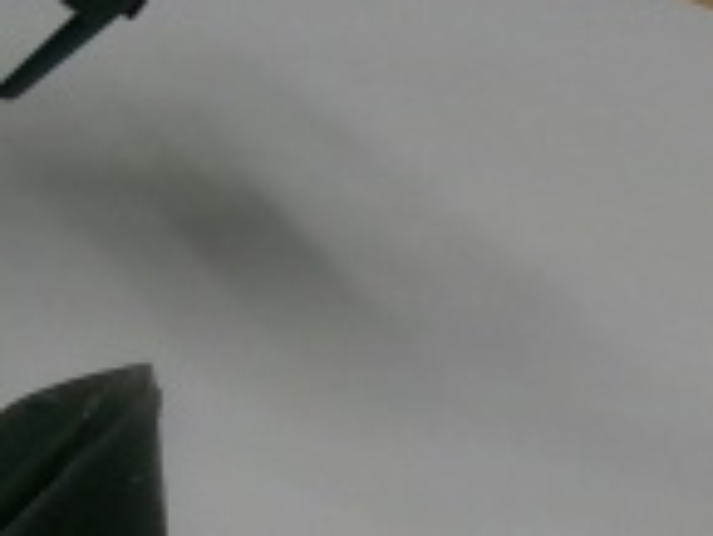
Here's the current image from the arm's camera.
1. What's the camera depth reading for the spot at (x=90, y=484)?
A. 2.1 in
B. 3.2 in
C. 4.7 in
B
2. What's the camera depth reading for the spot at (x=223, y=100)?
A. 19.1 in
B. 31.8 in
A
3. Given 30 in, is the spot at (x=676, y=243) nearer the camera than that?
A. No
B. Yes
B
